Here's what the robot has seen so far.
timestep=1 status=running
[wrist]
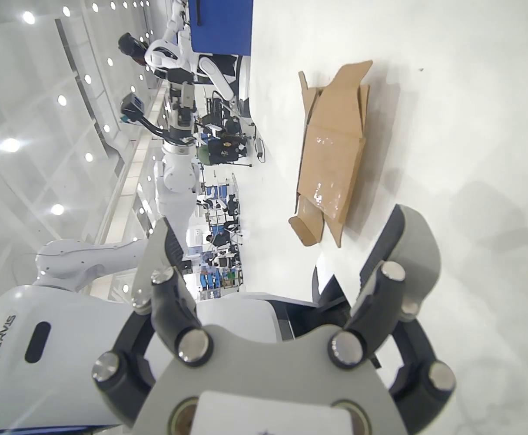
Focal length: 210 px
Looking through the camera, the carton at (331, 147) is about 186 millimetres away.
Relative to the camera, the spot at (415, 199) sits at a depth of 151 millimetres.
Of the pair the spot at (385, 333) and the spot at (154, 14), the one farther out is the spot at (154, 14).
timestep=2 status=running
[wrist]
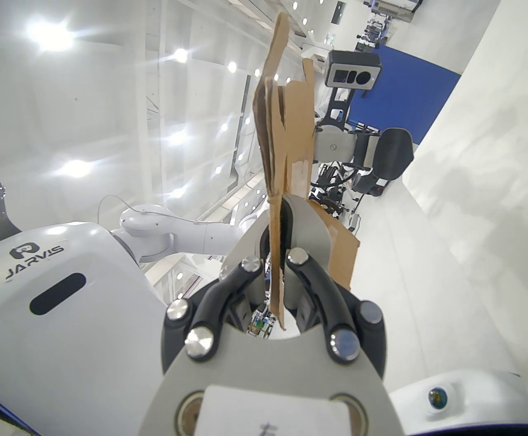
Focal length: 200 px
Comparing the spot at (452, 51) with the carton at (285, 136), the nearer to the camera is the carton at (285, 136).
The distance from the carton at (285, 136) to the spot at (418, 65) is 1385 millimetres.
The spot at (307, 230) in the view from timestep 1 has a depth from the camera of 302 millimetres.
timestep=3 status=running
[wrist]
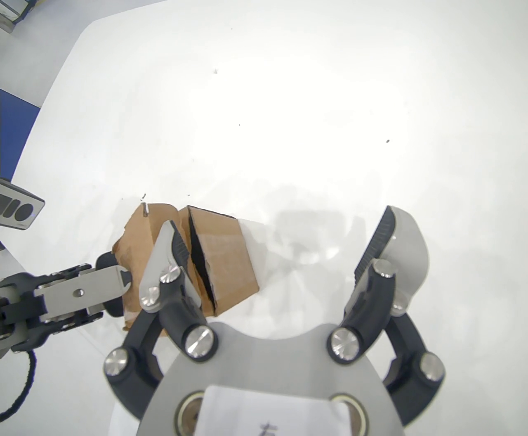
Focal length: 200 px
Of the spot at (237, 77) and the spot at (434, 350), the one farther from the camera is the spot at (237, 77).
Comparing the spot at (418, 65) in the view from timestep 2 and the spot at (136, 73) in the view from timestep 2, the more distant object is the spot at (136, 73) in the view from timestep 2.
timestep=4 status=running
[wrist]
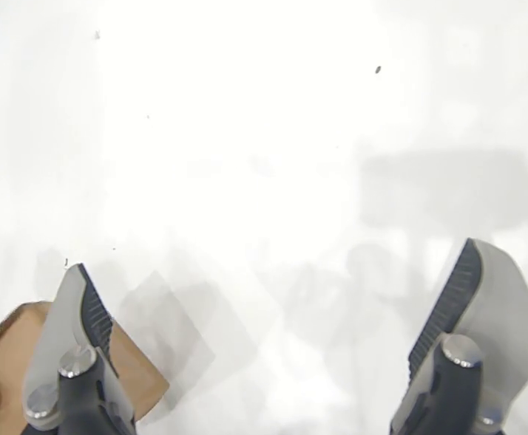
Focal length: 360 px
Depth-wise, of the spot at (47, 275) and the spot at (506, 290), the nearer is the spot at (506, 290).
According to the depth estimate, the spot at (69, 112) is 335 millimetres from the camera.
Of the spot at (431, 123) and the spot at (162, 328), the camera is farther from the spot at (162, 328).
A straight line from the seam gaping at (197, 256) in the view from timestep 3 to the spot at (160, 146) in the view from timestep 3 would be 220 millimetres long.
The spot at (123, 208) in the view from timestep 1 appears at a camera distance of 5513 millimetres.
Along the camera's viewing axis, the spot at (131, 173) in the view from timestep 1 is 5656 millimetres out.
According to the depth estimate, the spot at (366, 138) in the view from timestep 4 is 187 millimetres from the camera.
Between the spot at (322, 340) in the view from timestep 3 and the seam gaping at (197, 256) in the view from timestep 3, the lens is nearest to the spot at (322, 340) in the view from timestep 3.
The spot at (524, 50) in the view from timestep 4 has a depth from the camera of 152 millimetres.
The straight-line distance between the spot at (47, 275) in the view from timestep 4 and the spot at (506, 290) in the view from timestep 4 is 390 millimetres.
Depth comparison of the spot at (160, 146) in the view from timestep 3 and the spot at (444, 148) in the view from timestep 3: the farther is the spot at (160, 146) in the view from timestep 3.
